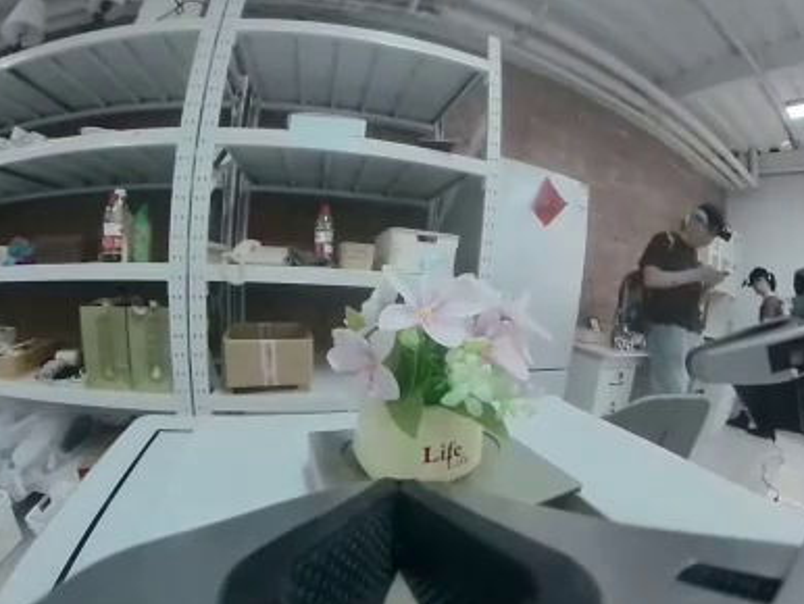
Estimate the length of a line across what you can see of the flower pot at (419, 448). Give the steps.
True span: about 11.6 cm
Edges: (354, 439), (479, 447)
Span in the image = sqrt((479 - 354)^2 + (447 - 439)^2) = 125 px
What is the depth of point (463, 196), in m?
1.22
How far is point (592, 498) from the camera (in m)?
0.31
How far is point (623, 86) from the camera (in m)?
1.59
